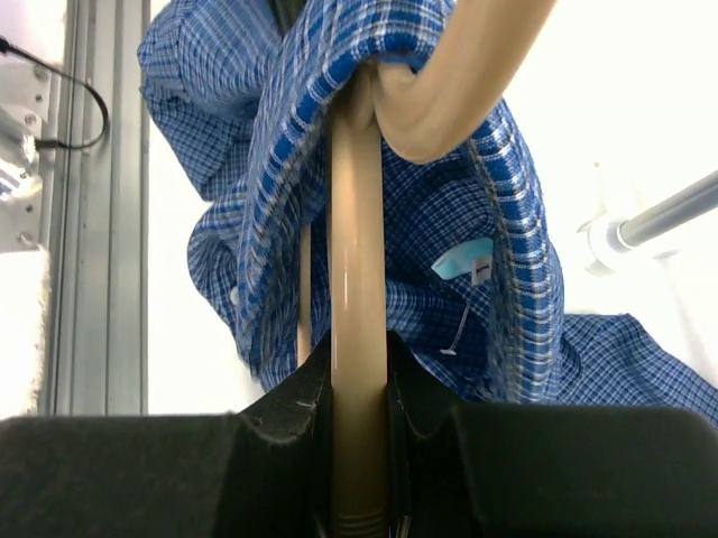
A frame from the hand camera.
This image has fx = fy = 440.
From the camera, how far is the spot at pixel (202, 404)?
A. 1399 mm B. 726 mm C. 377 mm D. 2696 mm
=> C.
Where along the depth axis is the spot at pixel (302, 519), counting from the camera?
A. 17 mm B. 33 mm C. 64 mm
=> C.
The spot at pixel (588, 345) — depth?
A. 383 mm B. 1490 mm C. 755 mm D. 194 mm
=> A.
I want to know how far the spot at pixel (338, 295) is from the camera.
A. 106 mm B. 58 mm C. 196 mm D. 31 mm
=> A.
